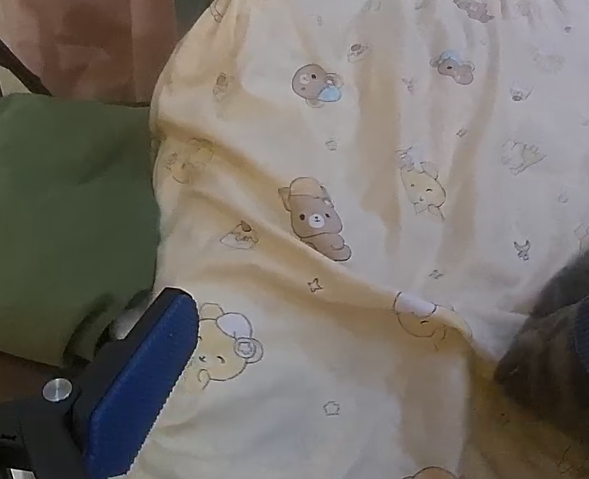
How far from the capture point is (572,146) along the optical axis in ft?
1.328

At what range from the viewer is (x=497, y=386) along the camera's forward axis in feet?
0.879

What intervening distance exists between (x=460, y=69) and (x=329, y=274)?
1.041ft

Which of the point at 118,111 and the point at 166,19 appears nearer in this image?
the point at 118,111

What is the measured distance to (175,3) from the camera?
45.3 centimetres

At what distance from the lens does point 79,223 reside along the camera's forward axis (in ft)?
1.081

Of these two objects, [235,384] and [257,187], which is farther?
[257,187]

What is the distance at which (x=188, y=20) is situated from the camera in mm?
461

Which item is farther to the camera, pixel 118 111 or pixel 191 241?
pixel 118 111

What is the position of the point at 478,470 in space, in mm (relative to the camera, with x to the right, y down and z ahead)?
(104, 150, 235)

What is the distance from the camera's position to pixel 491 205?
357 mm

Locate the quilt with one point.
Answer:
[382, 64]

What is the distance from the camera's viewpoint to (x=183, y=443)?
0.245 meters

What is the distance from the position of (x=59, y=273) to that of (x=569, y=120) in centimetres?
53.0

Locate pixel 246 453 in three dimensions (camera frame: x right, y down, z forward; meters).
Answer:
(-0.033, 0.127, 0.244)

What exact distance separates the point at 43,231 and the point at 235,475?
0.229 m

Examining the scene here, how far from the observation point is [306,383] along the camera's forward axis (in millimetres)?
271

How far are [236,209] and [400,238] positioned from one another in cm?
12.2
